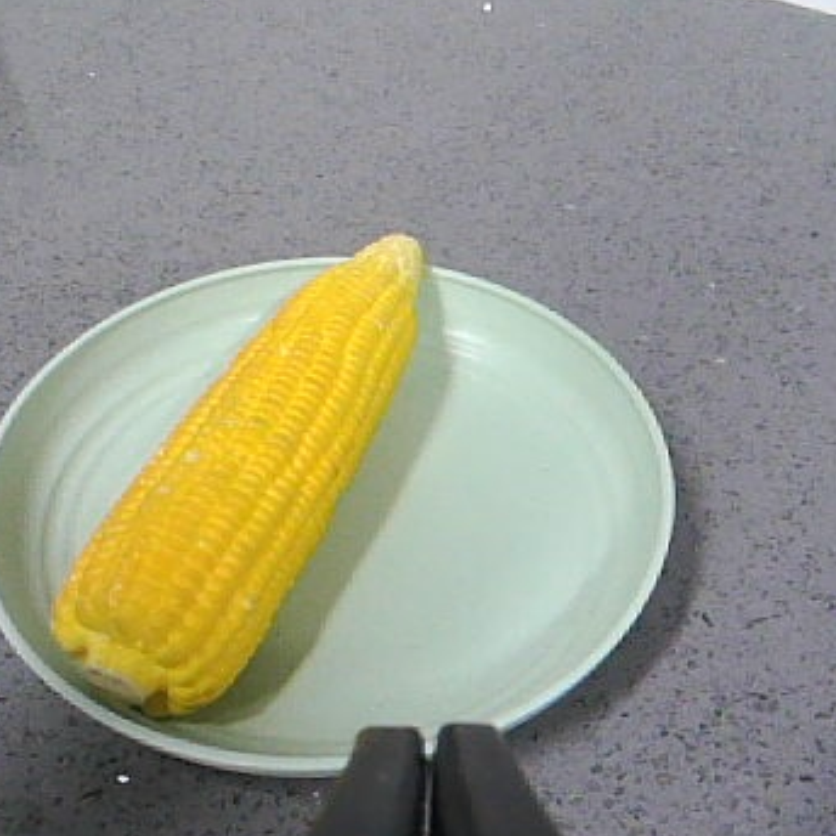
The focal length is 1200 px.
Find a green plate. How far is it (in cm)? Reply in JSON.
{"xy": [489, 557], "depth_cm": 32.3}
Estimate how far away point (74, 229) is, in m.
0.43
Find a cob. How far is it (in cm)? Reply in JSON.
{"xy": [171, 599], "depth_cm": 28.1}
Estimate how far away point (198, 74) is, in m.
0.51
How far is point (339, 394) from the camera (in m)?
0.33
